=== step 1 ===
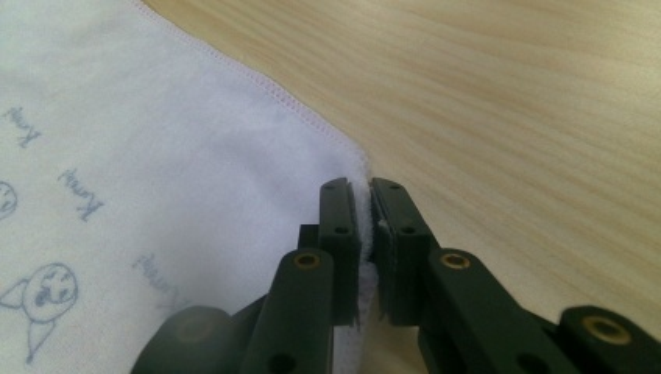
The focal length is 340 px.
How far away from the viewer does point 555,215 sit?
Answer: about 4.6 inches
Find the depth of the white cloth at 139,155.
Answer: about 5.5 inches
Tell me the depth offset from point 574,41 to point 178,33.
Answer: about 1.3 inches
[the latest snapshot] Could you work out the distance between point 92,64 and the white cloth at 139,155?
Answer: about 2.8 inches
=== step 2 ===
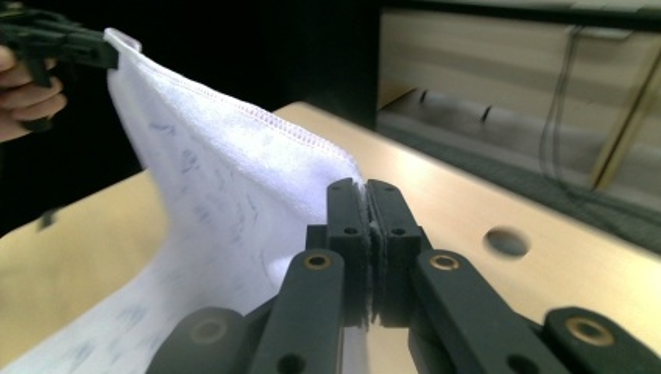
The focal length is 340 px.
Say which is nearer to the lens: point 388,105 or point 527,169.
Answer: point 527,169
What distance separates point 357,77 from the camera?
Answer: about 57.0 inches
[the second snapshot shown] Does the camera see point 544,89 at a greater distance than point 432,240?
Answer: yes
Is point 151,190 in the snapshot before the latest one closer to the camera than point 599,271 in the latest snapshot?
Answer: yes
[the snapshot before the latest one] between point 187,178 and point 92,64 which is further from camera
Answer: point 92,64
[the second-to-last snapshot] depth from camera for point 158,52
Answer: about 6.8 inches
